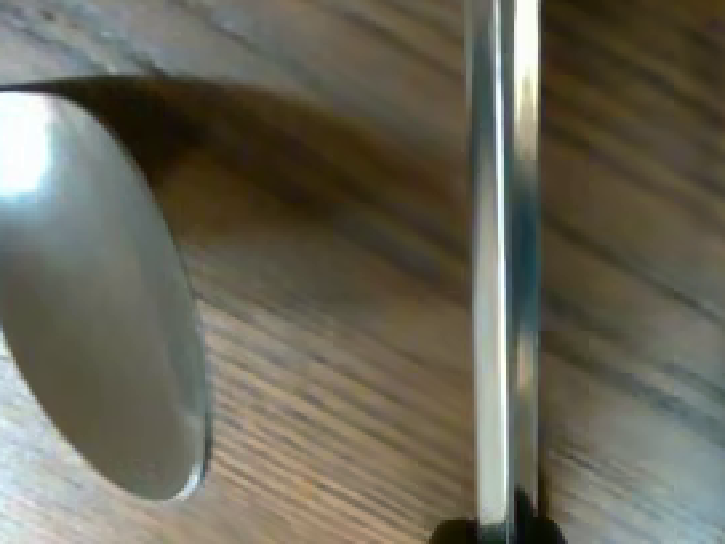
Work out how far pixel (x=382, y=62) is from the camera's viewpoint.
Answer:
78 mm
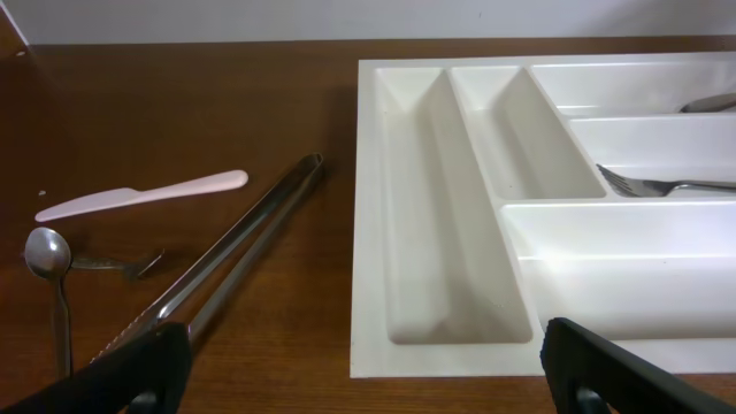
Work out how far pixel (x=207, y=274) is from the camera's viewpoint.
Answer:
269 mm
